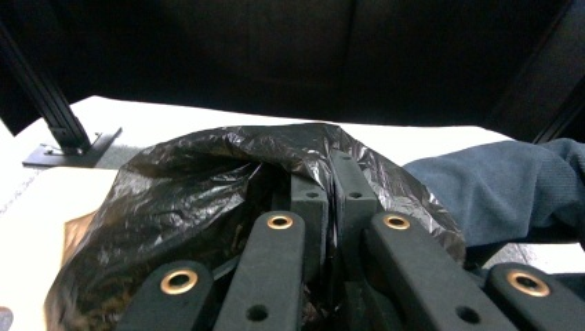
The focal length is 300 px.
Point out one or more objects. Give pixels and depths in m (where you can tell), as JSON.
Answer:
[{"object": "blue sleeve", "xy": [498, 186], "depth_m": 0.331}, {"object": "bag", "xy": [200, 186]}]

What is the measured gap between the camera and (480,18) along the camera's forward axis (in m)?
1.01

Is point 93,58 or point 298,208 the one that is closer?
point 298,208

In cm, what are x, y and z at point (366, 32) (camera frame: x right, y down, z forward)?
(27.2, -48.0, 107.4)

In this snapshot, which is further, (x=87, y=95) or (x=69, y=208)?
(x=87, y=95)

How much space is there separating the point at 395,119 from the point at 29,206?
1256mm

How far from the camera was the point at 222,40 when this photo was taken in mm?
1148

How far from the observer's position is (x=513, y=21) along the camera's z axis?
1012 millimetres

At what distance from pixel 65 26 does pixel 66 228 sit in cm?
111.9

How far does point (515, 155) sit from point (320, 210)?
37.0 cm

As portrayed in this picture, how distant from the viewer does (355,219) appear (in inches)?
3.15

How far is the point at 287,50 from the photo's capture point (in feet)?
3.76

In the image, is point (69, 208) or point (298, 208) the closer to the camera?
point (298, 208)

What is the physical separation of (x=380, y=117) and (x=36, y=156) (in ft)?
5.04

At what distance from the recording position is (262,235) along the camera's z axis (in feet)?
0.22

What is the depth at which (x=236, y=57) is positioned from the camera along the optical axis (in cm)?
118.8

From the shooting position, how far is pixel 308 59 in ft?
3.83

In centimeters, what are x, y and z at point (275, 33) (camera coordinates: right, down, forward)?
(-5.9, -49.0, 111.0)
